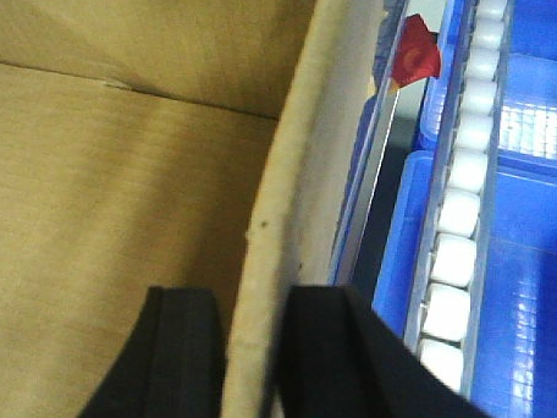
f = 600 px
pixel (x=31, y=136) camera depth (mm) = 331
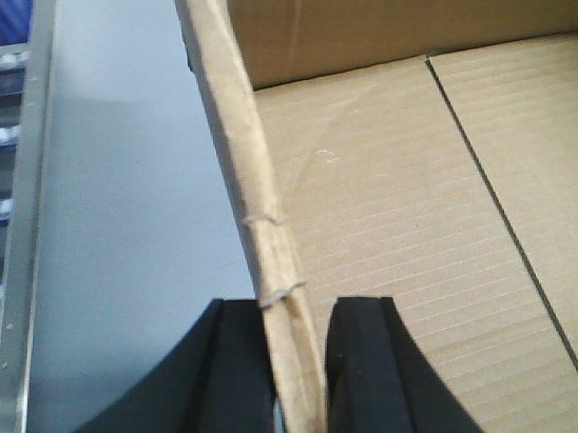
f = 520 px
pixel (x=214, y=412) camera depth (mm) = 80
